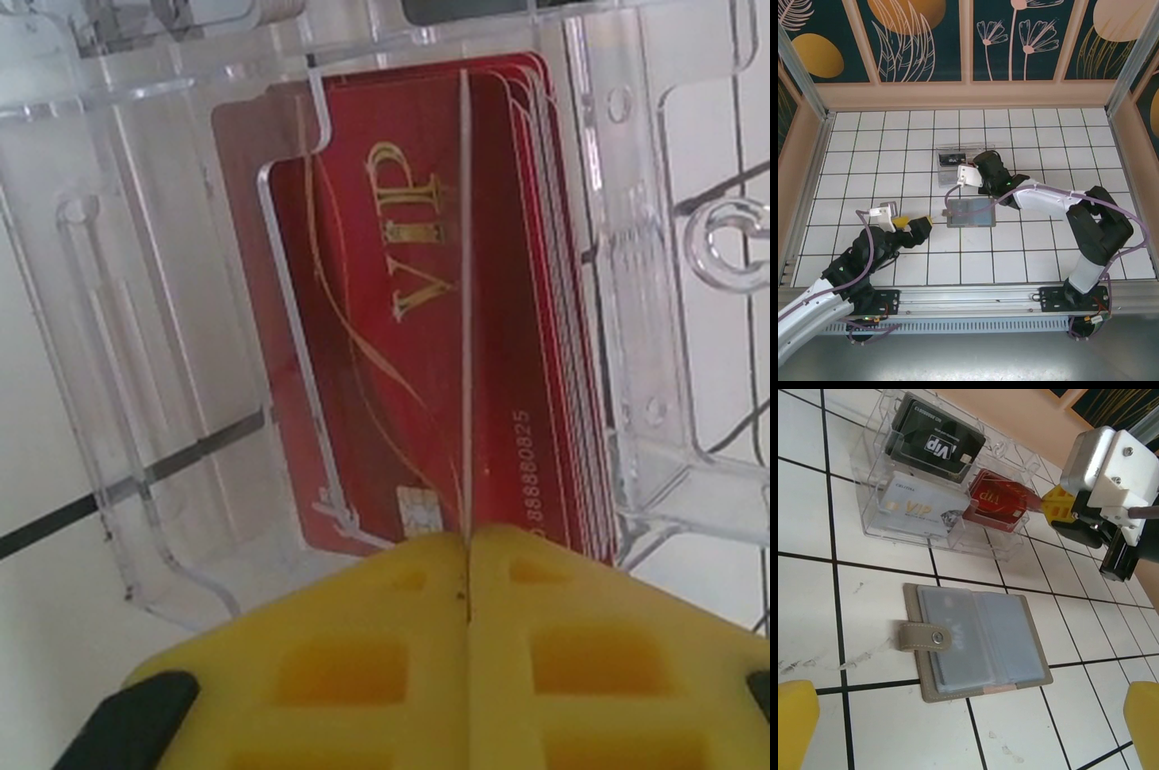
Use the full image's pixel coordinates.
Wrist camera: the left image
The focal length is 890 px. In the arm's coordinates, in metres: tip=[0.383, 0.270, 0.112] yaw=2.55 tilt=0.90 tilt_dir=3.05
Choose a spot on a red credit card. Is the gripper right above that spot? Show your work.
Red credit card: at (465, 268)
Going straight down, the gripper lands at: (65, 426)
Error right in the image ≈ 0.030 m
Error up in the image ≈ 0.030 m
Image right, in the arm's axes = (cos(yaw), sin(yaw)) = (cos(2.55), sin(2.55)) = (-0.830, 0.558)
Image up, in the arm's axes = (-sin(yaw), cos(yaw)) = (-0.558, -0.830)
Move = error right × image right + error up × image up = 0.030 × (-0.830, 0.558) + 0.030 × (-0.558, -0.830) = (-0.042, -0.008) m
Goal = tip + move = (0.383, 0.270) + (-0.042, -0.008) = (0.341, 0.262) m
Distance to move = √((-0.042)² + (-0.008)²) = 0.043 m
Lined up (within 0.02 m)? 0.043 ≥ 0.02, so no
